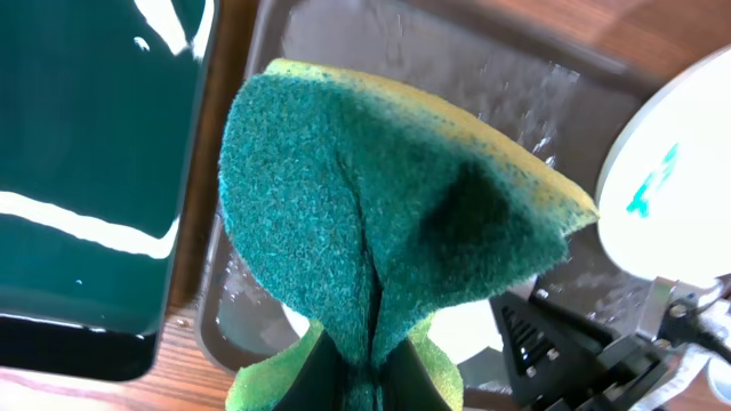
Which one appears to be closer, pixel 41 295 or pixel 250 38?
pixel 250 38

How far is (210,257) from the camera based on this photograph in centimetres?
25.2

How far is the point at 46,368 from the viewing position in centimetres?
24.4

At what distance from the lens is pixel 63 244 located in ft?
0.798

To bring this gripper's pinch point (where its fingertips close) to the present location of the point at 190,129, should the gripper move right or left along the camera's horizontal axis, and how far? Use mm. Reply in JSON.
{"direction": "left", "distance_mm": 106}

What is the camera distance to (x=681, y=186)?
0.270 metres

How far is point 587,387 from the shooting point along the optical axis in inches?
8.61

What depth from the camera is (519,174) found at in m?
0.070

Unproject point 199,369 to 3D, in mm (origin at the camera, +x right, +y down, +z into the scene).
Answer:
(-135, 131, 297)

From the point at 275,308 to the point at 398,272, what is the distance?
23.1cm

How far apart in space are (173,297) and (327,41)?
208 mm

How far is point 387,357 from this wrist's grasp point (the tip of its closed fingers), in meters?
0.020

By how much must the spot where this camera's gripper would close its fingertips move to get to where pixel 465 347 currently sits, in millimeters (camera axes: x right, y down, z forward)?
(86, 88, 225)

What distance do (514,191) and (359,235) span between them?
1.22 inches

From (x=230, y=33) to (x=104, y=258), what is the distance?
0.172 metres

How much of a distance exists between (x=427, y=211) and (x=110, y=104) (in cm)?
22.2

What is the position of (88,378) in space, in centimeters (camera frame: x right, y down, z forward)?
(-18.8, 11.6, 24.7)

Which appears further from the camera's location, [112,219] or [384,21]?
[112,219]

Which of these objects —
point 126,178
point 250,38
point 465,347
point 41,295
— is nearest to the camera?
point 250,38

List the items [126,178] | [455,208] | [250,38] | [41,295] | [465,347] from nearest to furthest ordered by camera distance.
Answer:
[455,208] < [250,38] < [126,178] < [41,295] < [465,347]

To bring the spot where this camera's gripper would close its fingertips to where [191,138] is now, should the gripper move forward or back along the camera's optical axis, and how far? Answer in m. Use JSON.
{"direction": "forward", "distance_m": 0.131}

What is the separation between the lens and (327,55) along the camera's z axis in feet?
0.712

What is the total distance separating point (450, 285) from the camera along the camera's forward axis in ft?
0.236

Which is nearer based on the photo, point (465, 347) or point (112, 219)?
point (112, 219)

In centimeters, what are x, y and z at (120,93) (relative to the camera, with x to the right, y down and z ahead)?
(-14.2, -6.6, 21.2)

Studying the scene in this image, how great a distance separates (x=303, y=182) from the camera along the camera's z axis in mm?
76

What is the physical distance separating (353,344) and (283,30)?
0.624 ft
